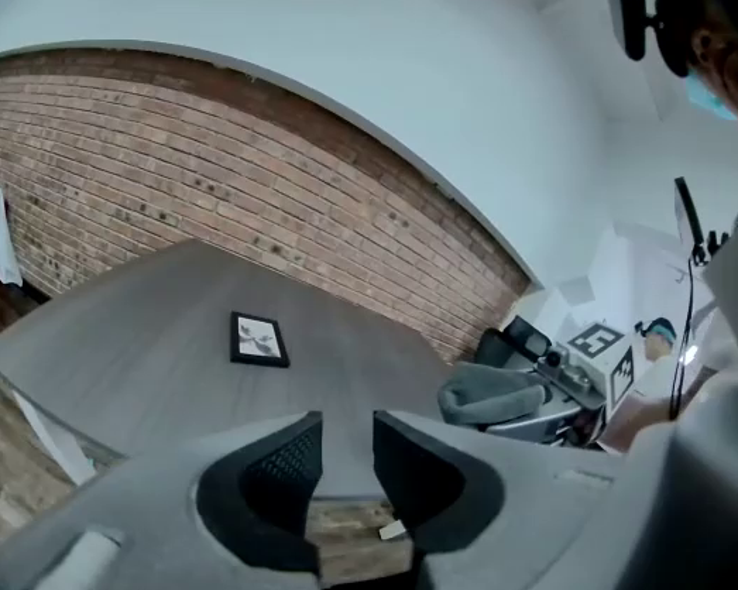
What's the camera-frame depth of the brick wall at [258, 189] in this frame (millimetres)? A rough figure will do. 744 mm.
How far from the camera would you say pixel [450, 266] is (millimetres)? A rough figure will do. 1127 mm.
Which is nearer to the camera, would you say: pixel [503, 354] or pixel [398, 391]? Pixel [398, 391].
